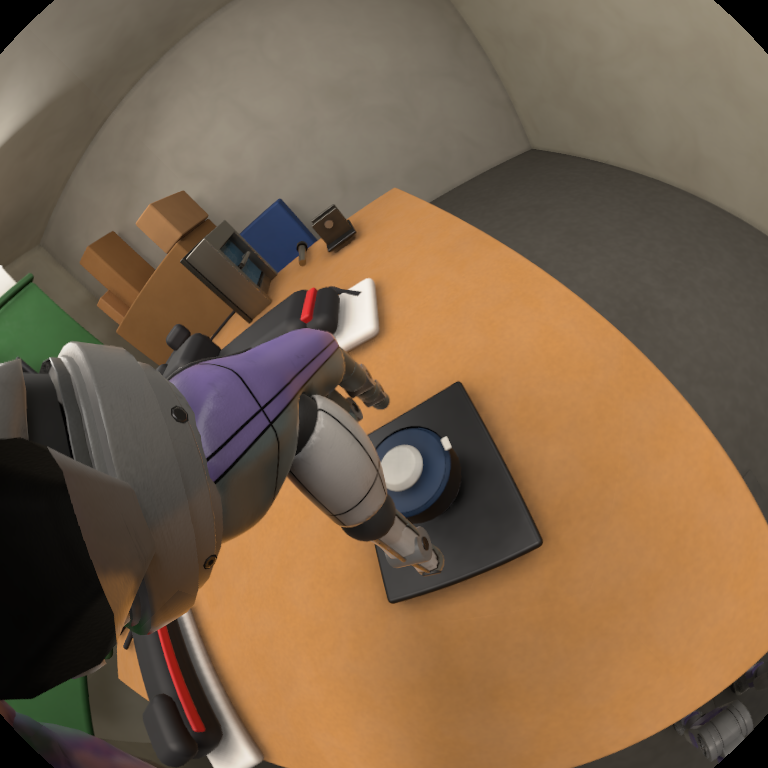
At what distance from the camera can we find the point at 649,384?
18.8 centimetres

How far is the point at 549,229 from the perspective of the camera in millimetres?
1403

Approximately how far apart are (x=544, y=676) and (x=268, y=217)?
2.500 m

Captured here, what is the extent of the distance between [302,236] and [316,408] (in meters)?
2.379

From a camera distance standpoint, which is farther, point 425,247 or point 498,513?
point 425,247

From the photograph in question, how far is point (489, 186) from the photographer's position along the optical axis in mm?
2065

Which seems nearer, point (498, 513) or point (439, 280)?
point (498, 513)

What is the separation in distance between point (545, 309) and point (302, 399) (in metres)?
0.295

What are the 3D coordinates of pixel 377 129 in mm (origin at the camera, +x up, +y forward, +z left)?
(2104, 1908, 54)

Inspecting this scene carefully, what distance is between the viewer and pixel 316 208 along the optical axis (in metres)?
2.300

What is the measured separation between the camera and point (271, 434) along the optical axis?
6.8cm

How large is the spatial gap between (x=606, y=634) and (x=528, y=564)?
0.085 metres

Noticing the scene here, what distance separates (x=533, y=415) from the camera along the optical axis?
24.1 cm

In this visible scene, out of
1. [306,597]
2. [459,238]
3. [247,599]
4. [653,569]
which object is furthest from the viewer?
[459,238]

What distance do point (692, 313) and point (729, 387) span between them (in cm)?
34.3

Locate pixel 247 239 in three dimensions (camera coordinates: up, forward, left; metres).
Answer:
(1.103, 1.991, 1.042)

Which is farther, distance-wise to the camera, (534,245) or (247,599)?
(534,245)

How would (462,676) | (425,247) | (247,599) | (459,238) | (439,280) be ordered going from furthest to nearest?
(425,247)
(459,238)
(439,280)
(247,599)
(462,676)

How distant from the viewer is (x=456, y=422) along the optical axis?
0.262 meters

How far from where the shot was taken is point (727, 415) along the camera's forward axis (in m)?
0.511

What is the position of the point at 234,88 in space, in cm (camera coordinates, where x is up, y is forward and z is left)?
(231.5, 136.9, 117.1)

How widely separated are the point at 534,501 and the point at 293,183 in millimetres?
2735

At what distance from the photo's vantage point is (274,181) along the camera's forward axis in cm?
204.1
